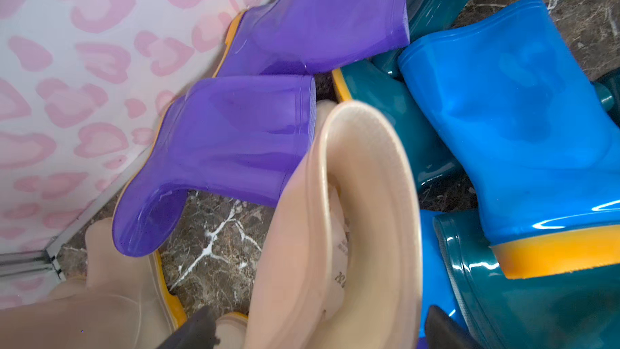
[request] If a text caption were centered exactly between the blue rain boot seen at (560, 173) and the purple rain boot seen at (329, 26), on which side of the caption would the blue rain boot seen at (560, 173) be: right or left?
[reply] Right.
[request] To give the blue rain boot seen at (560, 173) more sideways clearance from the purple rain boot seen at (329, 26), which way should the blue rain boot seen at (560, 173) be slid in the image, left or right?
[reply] Right.
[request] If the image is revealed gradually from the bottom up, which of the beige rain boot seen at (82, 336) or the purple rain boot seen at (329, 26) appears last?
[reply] The purple rain boot.
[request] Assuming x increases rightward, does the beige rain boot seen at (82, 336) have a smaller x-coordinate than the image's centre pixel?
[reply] Yes.
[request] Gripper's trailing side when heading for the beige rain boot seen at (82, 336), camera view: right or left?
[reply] Right.
